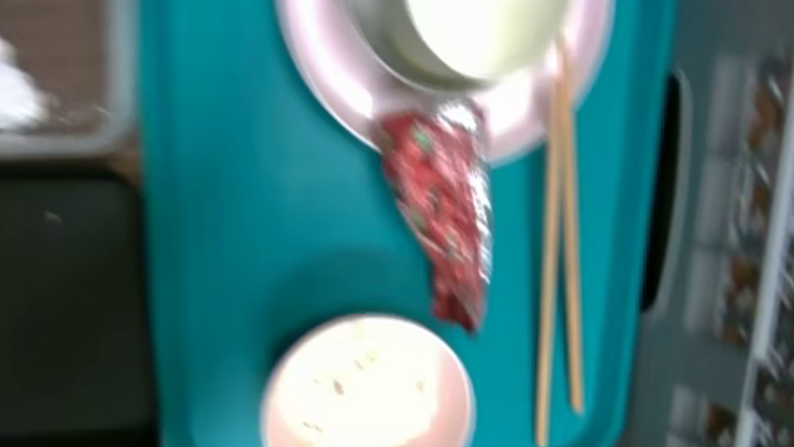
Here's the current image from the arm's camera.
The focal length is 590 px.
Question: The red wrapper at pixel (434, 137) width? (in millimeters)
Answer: Best guess: 47 mm.

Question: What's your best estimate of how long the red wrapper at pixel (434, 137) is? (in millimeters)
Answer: I'd guess 125 mm.

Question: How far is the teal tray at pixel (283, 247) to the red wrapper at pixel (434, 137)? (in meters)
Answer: Approximately 0.109 m.

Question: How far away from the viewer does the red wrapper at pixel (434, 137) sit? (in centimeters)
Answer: It's 30.7 cm away.

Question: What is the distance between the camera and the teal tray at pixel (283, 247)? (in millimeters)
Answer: It's about 347 mm away.

